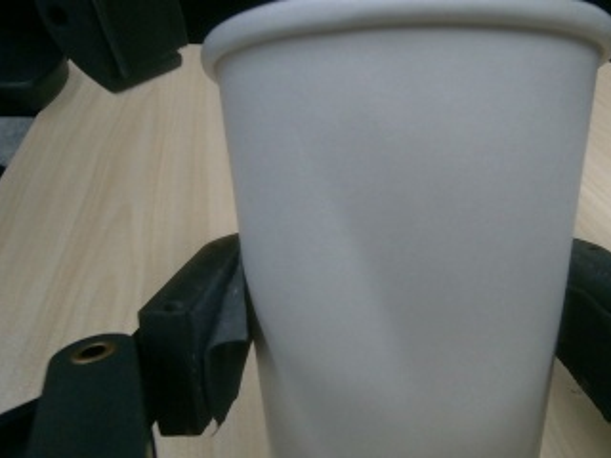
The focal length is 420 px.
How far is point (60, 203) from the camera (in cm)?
22.1
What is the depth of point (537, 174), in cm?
5.0
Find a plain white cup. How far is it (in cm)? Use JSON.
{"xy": [407, 104], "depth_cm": 4.3}
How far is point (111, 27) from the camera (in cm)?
6.9
